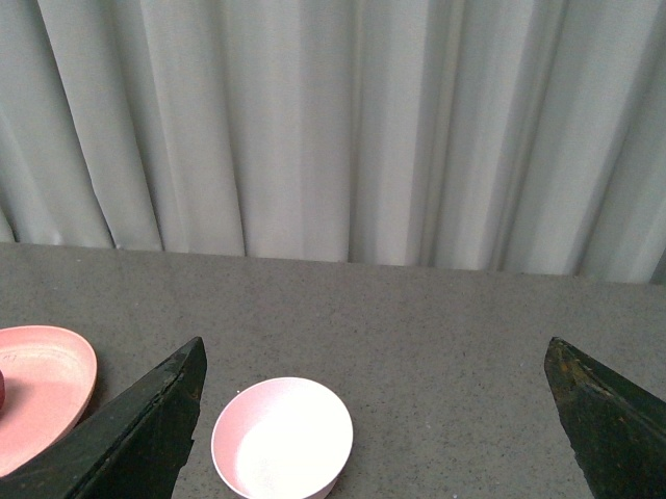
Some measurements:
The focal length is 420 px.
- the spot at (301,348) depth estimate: 512 millimetres
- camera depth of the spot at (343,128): 588 millimetres
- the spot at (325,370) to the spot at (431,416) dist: 128 millimetres
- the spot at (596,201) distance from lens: 623 millimetres
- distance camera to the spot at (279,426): 417 millimetres
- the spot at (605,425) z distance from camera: 80 millimetres
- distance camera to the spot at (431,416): 428 millimetres
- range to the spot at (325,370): 483 millimetres
